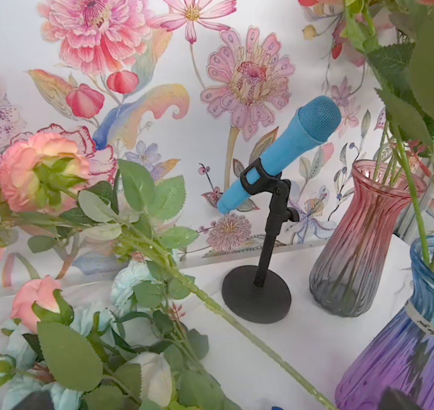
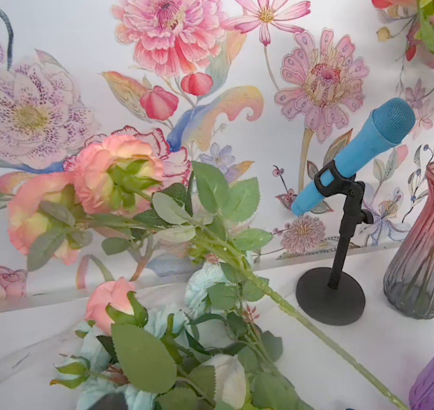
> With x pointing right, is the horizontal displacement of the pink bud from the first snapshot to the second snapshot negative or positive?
Positive.
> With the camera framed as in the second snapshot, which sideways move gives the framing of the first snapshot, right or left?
Right.
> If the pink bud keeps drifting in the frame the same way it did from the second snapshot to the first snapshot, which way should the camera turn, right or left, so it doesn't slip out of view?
Left.
